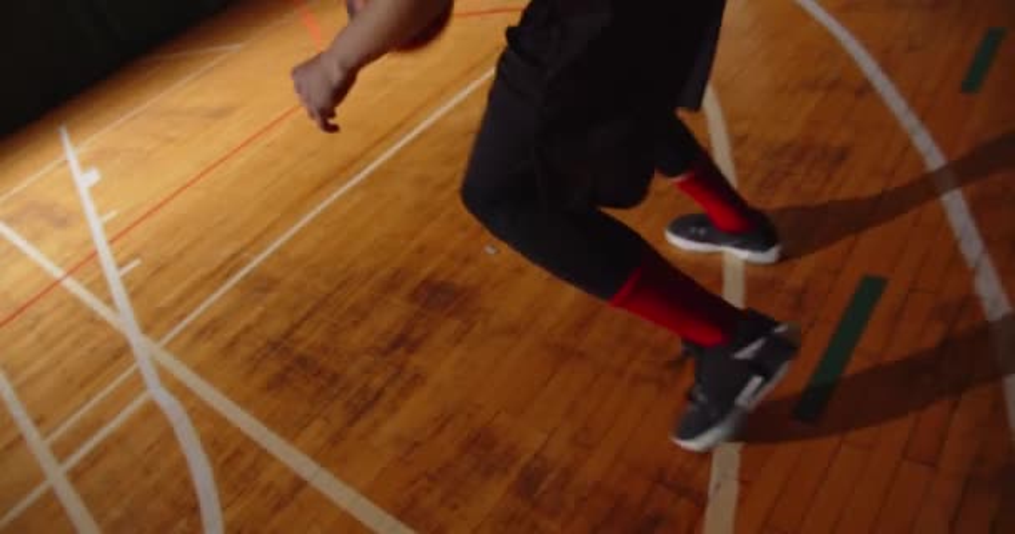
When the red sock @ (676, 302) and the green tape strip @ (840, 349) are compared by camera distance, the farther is the green tape strip.
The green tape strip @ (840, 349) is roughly 0.05 metres across.
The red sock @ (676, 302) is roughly 0.09 metres across.
